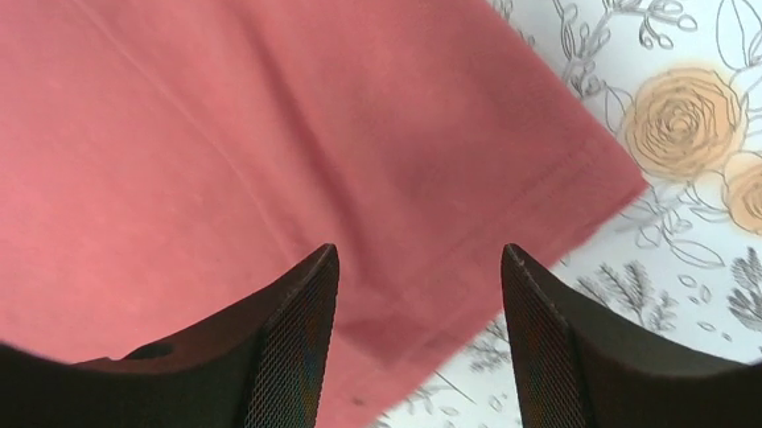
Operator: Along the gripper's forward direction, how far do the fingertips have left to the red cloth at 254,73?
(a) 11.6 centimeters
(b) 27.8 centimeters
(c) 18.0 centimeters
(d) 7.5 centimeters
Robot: d
